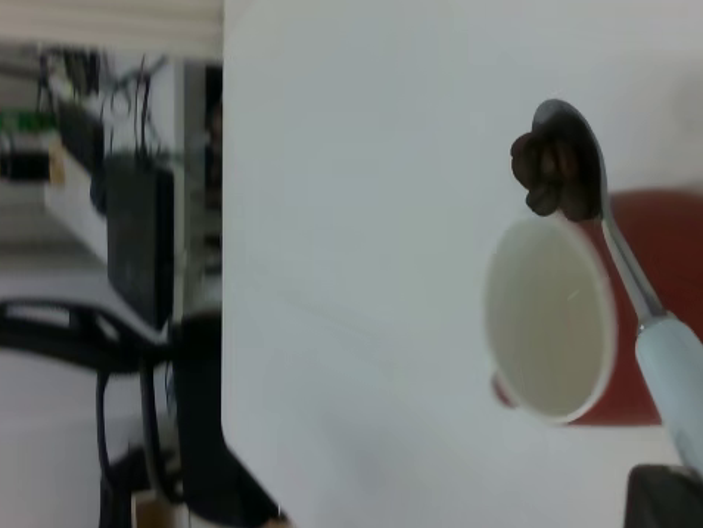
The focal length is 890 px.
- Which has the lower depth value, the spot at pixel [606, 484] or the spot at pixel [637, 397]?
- the spot at pixel [637, 397]
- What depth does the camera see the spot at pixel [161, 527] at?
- 3.30 meters
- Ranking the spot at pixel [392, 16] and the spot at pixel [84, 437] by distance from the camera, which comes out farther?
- the spot at pixel [84, 437]
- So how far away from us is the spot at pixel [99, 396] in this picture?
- 2.57 meters
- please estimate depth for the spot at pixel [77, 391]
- 2.93 meters
